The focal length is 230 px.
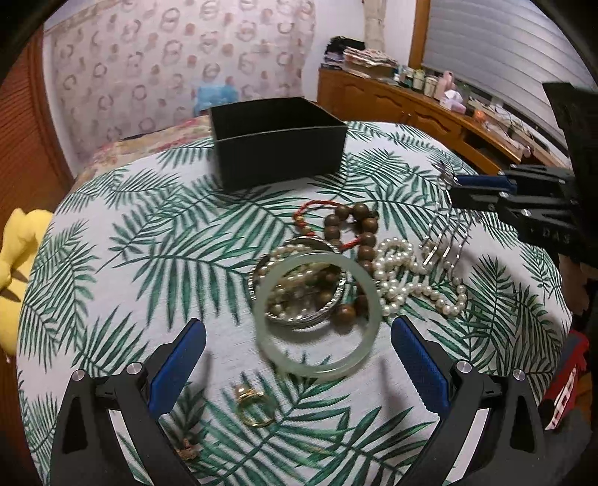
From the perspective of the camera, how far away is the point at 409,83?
1236 mm

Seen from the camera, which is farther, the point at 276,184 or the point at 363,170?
the point at 363,170

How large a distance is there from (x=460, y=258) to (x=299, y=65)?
222.3 cm

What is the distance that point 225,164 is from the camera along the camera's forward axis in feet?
0.597

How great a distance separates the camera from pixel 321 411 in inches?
4.10

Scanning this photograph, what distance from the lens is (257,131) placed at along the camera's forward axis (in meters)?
0.277

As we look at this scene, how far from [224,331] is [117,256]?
12.6 centimetres

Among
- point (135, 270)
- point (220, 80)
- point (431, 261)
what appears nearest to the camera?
point (135, 270)

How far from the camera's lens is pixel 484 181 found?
0.137m

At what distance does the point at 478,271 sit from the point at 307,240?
0.166 meters

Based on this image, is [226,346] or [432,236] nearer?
[226,346]

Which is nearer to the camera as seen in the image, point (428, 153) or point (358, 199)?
point (358, 199)

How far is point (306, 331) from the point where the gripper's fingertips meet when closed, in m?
0.013

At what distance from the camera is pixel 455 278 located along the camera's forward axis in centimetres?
15.7

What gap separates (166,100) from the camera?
135.1cm

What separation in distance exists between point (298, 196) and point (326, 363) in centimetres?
14.8

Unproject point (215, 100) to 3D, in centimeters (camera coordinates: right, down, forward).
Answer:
(-69.0, -127.3, 150.3)

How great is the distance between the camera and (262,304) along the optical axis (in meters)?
0.121

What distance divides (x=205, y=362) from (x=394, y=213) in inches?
7.84

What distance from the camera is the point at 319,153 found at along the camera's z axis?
20.9cm

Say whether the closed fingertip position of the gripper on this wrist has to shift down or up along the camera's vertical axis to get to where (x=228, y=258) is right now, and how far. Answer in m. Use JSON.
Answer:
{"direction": "up", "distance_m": 0.032}

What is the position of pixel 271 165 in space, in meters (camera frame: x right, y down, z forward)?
(-0.025, -0.083, 0.201)

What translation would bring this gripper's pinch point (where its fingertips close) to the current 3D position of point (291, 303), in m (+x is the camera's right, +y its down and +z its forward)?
(-0.004, -0.005, 0.005)

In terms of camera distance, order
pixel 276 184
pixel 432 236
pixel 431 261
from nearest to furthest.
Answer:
pixel 431 261, pixel 432 236, pixel 276 184

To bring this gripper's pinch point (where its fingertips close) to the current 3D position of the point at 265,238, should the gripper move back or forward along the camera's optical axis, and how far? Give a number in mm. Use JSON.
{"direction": "forward", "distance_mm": 46}

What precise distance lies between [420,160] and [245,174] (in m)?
0.255

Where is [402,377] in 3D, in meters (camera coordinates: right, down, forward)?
(0.063, 0.075, 0.116)
